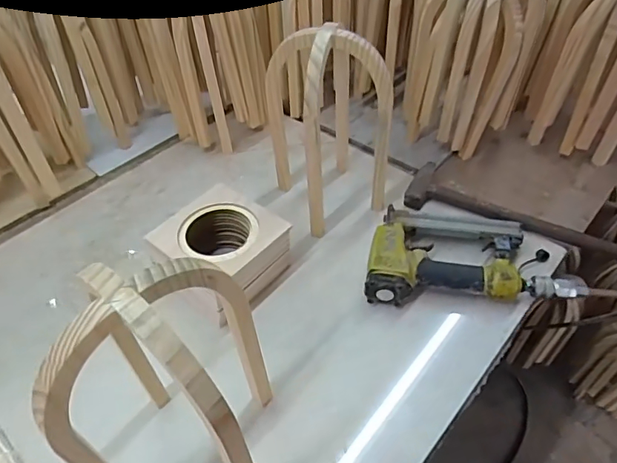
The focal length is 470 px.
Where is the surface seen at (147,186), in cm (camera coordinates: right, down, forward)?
(-25.2, -7.0, 73.2)

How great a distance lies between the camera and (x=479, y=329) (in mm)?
526

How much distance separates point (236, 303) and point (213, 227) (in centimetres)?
25.8

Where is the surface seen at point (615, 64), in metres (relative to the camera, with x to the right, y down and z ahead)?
(0.419, -0.228, 0.641)

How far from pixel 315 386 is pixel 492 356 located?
0.197 m

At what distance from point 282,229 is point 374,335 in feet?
0.539

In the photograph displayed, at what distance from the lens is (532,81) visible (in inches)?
30.02

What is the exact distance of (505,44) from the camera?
620mm

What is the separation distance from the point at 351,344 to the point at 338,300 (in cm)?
5.6

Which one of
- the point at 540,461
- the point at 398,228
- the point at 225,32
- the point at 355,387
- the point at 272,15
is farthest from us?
the point at 540,461

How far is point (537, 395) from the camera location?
1.194m

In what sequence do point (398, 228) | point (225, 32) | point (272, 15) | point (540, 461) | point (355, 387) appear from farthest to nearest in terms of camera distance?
1. point (540, 461)
2. point (272, 15)
3. point (225, 32)
4. point (398, 228)
5. point (355, 387)

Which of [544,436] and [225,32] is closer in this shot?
[225,32]

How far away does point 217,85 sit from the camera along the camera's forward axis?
27.69 inches

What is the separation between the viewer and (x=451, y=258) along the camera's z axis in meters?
0.599

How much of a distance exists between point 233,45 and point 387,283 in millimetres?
408

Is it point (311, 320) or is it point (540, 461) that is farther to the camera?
point (540, 461)

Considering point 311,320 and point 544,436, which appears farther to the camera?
point 544,436

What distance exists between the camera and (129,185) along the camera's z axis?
735 millimetres

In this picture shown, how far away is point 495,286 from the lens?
535mm

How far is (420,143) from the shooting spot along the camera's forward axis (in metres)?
0.781

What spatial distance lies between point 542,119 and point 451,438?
26.88 inches

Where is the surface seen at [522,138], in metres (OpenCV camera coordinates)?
(0.361, -0.157, 0.792)
